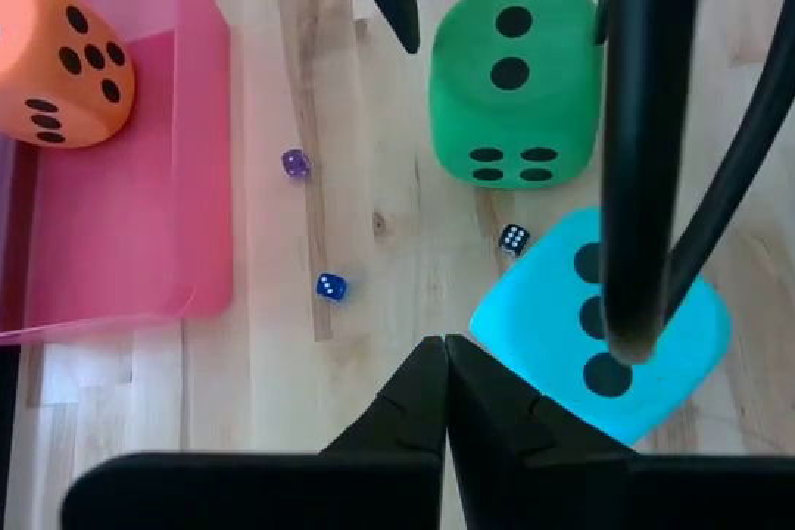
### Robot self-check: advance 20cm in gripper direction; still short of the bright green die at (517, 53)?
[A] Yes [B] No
[B] No

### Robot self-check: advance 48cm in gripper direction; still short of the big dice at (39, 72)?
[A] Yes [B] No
[B] No

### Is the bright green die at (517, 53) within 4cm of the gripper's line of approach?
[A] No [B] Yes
[A] No

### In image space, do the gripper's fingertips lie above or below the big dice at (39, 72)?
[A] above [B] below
[B] below

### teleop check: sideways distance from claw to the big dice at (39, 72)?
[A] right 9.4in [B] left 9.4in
[B] left 9.4in

